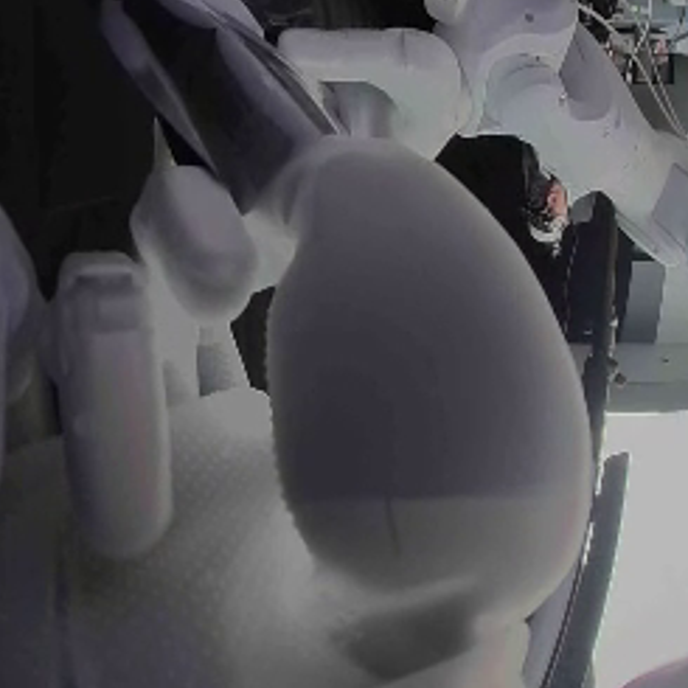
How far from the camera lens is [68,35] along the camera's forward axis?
404mm

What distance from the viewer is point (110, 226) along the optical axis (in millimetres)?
580

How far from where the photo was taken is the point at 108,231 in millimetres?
576

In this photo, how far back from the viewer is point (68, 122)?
451mm

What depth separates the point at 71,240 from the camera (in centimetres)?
50.7

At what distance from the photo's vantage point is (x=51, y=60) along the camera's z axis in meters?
0.391

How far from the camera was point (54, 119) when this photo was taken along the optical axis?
0.424 m

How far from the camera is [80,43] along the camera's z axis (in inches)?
16.88

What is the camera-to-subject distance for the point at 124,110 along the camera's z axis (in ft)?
1.813
